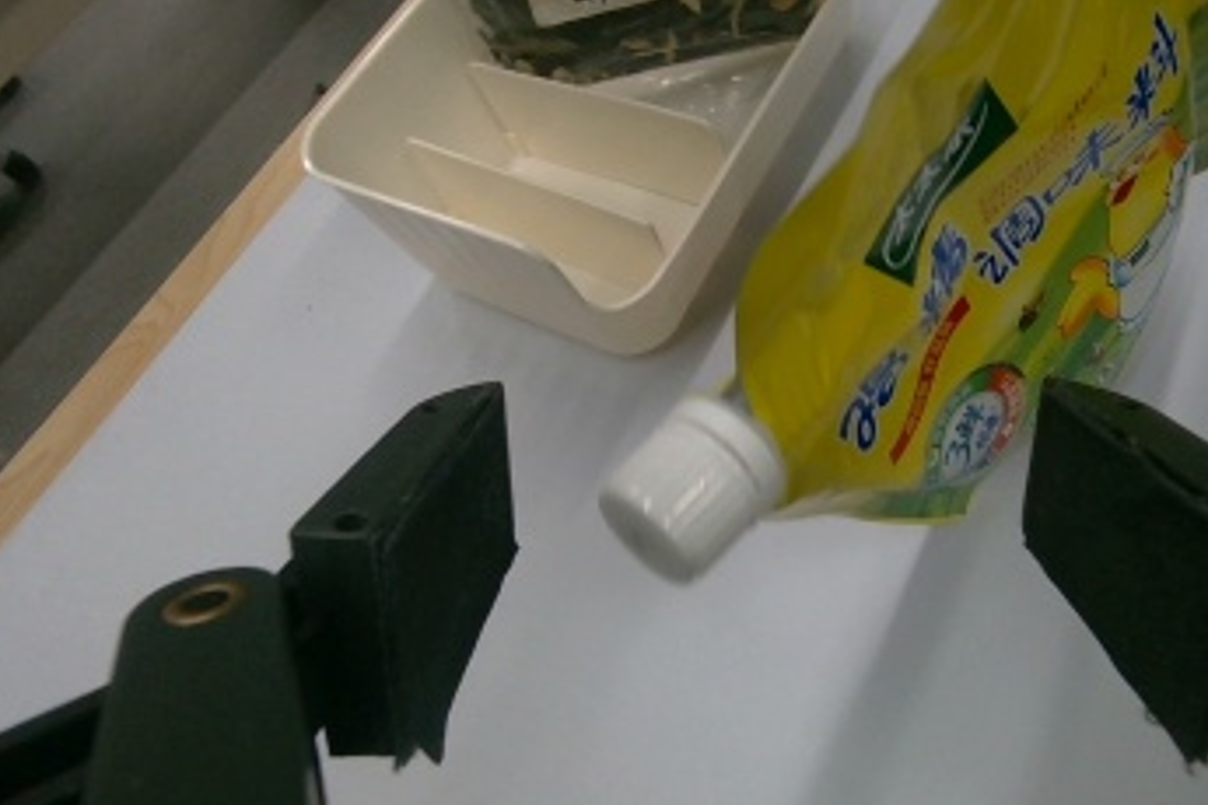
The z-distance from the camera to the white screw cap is 10.4 centimeters.
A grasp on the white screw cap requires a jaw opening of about 2.5 centimeters.
